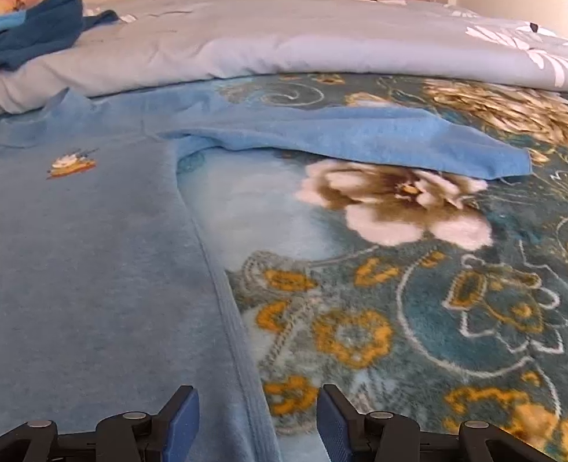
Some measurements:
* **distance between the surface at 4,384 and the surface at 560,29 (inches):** 114.4
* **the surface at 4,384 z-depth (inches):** 6.8
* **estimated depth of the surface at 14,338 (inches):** 7.7
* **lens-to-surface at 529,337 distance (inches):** 8.1
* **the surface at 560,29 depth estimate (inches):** 79.4
